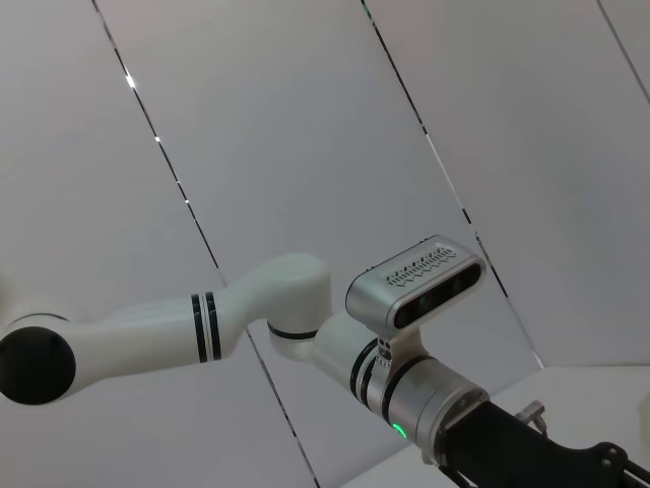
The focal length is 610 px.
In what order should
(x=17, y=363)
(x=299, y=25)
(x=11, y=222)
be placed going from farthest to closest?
(x=299, y=25), (x=11, y=222), (x=17, y=363)

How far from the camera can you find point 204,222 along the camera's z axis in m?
0.939

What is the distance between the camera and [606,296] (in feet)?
2.720

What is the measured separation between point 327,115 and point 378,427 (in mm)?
502

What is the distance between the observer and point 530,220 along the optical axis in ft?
2.983

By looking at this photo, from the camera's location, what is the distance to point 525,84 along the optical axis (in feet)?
2.676

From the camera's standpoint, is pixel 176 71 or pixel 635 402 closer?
pixel 635 402

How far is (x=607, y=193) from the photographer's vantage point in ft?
2.497

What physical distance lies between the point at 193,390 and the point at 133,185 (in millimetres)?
314

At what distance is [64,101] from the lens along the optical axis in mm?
908

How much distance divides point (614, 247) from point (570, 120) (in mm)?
170

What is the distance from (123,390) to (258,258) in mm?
269

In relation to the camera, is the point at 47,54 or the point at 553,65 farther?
the point at 47,54

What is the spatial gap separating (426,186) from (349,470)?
1.522 ft

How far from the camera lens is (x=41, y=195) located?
879 millimetres

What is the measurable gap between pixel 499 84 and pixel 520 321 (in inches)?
15.51

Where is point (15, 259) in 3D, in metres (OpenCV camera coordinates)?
(-0.436, 0.020, 0.857)

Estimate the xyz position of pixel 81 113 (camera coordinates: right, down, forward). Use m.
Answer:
(-0.367, -0.194, 0.912)

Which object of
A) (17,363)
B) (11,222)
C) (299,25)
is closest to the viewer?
(17,363)

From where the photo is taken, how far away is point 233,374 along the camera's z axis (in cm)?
90.9

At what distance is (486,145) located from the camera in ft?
3.069

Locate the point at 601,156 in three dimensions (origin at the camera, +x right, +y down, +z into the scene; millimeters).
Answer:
(325, -108, 747)

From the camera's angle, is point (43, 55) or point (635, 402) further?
point (43, 55)
